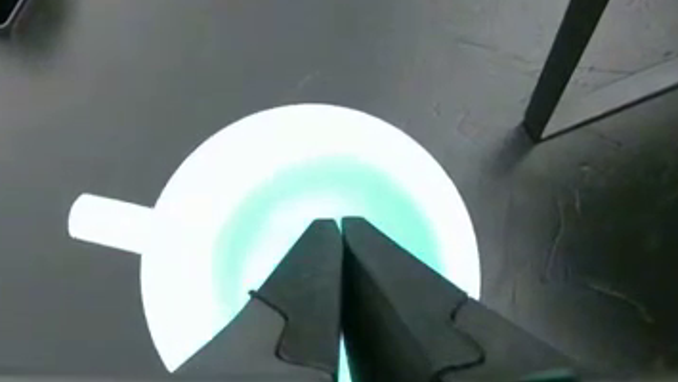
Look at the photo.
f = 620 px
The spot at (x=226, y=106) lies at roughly 0.26 m from the camera.
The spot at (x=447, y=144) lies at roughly 0.25 m from the camera.
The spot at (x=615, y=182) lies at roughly 0.24 m from the camera.
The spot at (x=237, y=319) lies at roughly 0.07 m from the camera.
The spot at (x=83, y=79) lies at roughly 0.27 m from the camera.
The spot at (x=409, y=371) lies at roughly 0.07 m from the camera.
